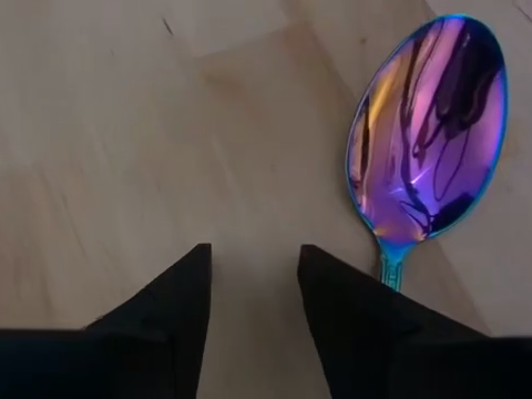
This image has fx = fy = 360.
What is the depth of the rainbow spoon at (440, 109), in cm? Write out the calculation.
Actual size: about 5.8 cm
Opposite edges: (376, 239), (483, 24)
Size in the image = sqrt((483 - 376)^2 + (239 - 24)^2) = 240 px
Depth = focal length * actual size / size in the image = 360 * 5.8 / 240 = 8.7 cm
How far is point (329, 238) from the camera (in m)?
0.105
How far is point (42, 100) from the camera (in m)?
0.122
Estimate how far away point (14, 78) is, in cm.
12.5
